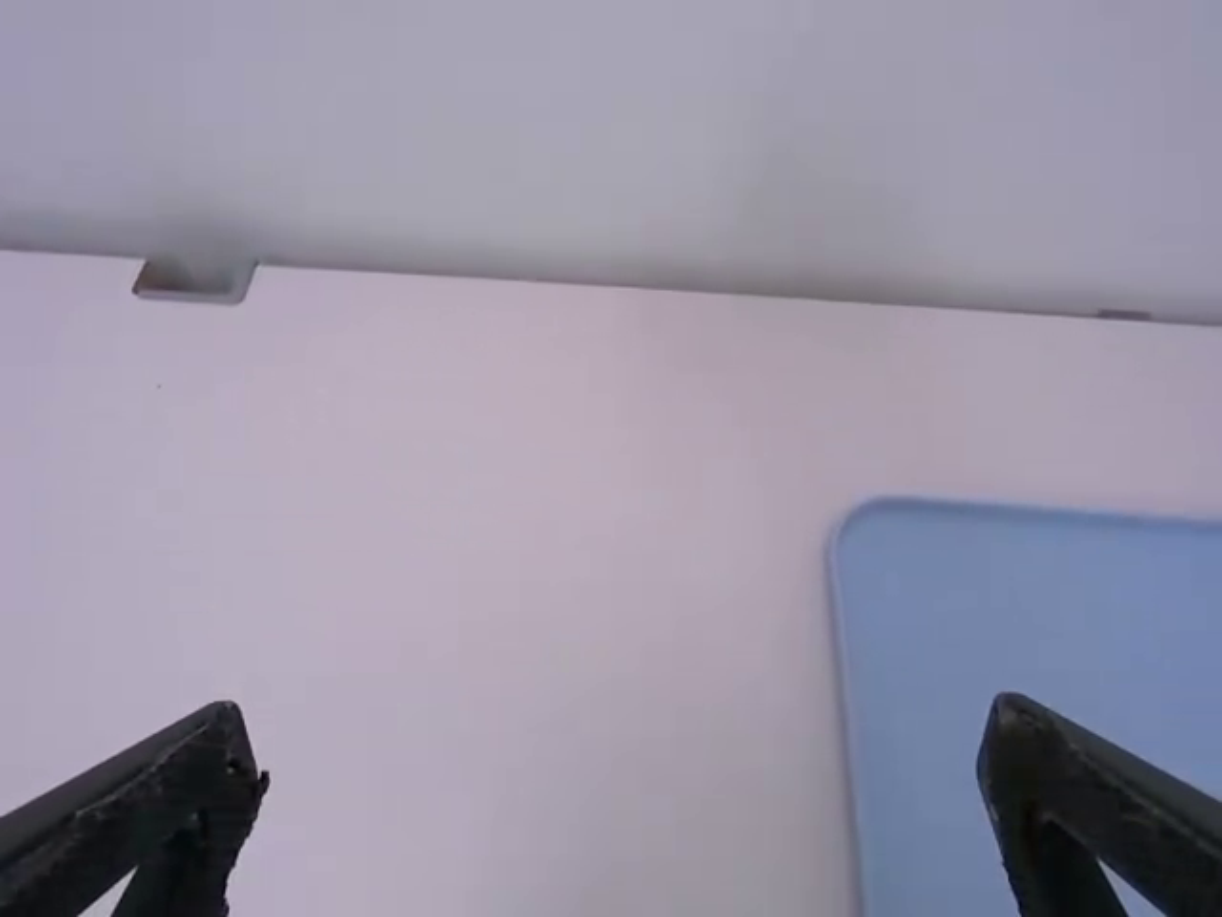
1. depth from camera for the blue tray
About 353 millimeters
